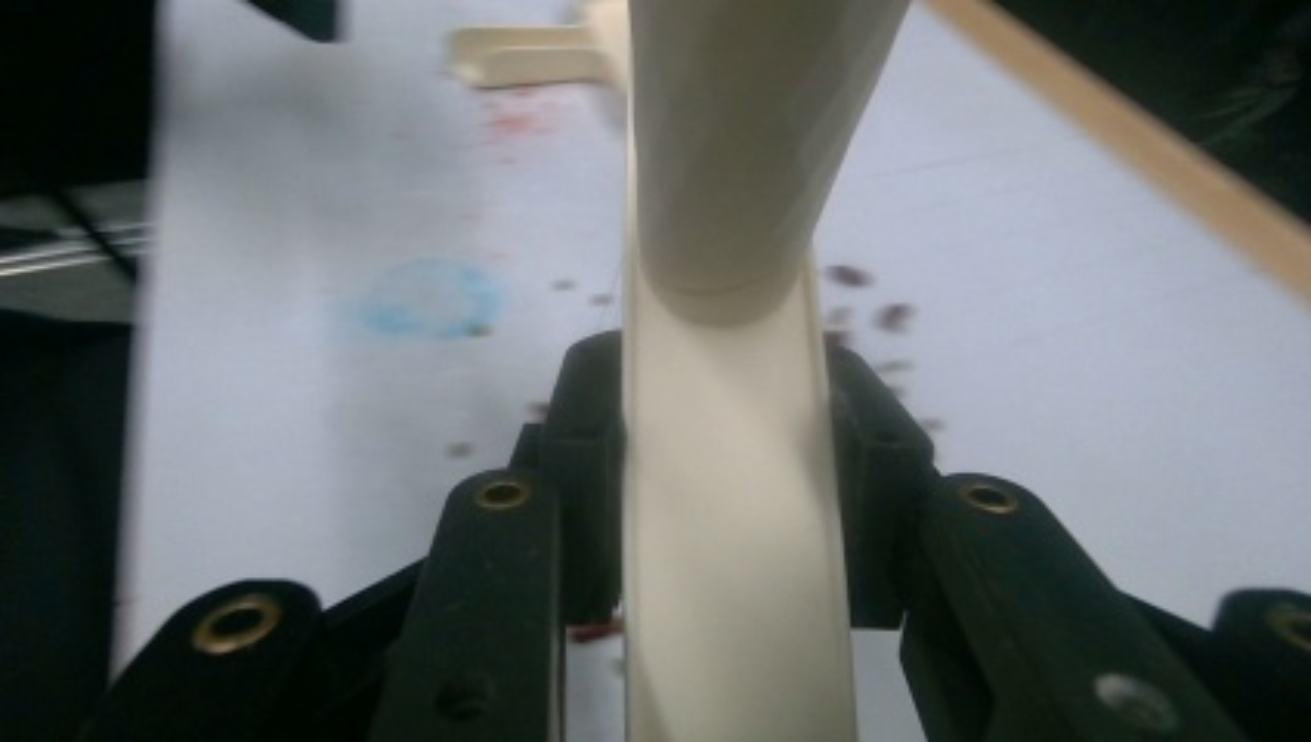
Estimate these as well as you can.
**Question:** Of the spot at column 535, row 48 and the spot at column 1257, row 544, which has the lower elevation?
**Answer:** The spot at column 1257, row 544

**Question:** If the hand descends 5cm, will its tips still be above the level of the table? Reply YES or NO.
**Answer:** YES

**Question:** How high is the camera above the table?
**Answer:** About 20.9cm

